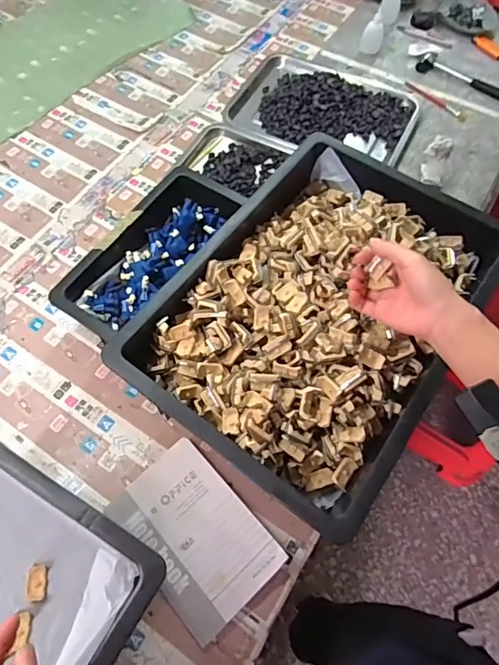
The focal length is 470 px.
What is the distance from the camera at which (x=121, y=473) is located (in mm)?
638

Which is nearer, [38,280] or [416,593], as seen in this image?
[38,280]

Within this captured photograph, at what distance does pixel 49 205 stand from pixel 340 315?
60.2 centimetres

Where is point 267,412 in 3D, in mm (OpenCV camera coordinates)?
(18, 82, 495)

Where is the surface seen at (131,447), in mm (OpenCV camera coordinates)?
(-165, 159, 651)

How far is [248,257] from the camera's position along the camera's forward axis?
0.615 metres

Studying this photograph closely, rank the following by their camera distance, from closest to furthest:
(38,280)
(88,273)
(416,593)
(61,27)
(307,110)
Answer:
(88,273) → (38,280) → (307,110) → (61,27) → (416,593)

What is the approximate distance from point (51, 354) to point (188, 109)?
60.3 centimetres

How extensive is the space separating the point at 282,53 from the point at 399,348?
34.13 inches

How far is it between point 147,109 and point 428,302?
0.782 metres

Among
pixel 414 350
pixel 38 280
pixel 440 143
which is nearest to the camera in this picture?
pixel 414 350

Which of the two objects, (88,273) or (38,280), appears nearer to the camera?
(88,273)

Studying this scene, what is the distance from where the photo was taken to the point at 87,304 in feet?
2.252

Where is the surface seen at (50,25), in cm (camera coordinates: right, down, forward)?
(-48.0, -74.3, 108.8)

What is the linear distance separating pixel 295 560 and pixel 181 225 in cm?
50.0

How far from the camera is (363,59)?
112.7 cm

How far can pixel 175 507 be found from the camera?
2.004 ft

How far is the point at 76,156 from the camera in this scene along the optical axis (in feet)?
2.959

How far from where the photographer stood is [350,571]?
4.378 ft

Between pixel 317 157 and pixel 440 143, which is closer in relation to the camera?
pixel 317 157

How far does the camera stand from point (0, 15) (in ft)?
3.602

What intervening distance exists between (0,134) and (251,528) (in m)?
0.886

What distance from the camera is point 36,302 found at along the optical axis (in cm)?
74.4
